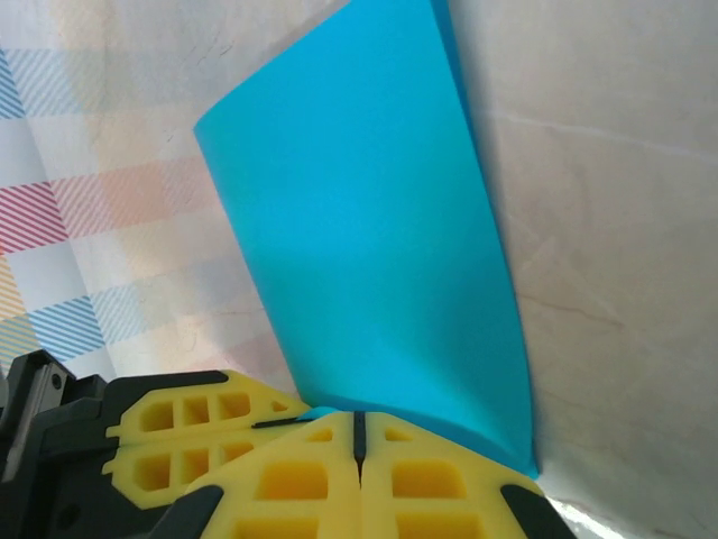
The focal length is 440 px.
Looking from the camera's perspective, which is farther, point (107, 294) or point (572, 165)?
point (107, 294)

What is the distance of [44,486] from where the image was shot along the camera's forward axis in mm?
123

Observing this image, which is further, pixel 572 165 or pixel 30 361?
pixel 30 361

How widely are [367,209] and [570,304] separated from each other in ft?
0.154

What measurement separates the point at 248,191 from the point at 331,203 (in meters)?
0.041

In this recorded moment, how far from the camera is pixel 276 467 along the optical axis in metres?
0.070

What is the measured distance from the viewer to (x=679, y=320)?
0.061 m

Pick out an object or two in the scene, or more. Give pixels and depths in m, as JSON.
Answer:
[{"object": "paper", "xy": [359, 225], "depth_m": 0.104}]

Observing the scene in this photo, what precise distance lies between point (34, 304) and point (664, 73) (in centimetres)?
76.7

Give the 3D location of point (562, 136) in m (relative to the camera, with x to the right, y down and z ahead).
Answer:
(0.031, -0.020, 0.065)

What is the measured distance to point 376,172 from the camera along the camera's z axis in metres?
0.093

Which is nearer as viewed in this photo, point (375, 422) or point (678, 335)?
point (678, 335)

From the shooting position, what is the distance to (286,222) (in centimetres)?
12.8

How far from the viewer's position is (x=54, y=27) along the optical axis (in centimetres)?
29.4

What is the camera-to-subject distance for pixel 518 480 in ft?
0.209

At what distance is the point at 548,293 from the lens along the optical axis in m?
0.075

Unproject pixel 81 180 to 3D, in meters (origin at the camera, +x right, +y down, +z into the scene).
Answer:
(-0.244, -0.081, 0.391)
